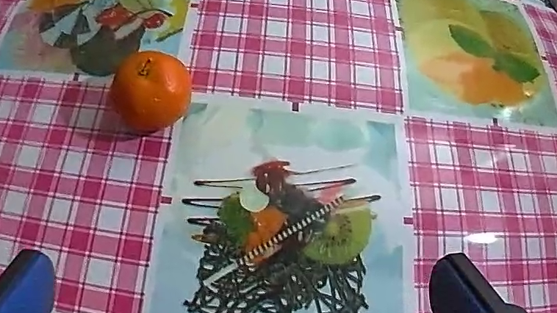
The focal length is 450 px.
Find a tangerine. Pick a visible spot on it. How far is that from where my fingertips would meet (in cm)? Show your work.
Where the fingertips would meet: pixel (237, 237), depth ≈ 13.1 cm
Tangerine: pixel (151, 91), depth ≈ 20.7 cm
Ahead = object depth - fingertip depth = 20.7 - 13.1 = 7.6 cm
Right of the fingertips ≈ -4.0 cm
Down from the fingertips ≈ -4.8 cm
Distance = √(ahead² + right² + down²) = √(7.6² + (-4.0)² + (-4.8)²) = 9.8 cm
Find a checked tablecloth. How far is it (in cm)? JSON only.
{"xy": [296, 14], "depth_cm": 27.1}
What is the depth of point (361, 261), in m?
0.20
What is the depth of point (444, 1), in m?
0.29
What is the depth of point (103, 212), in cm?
20.5
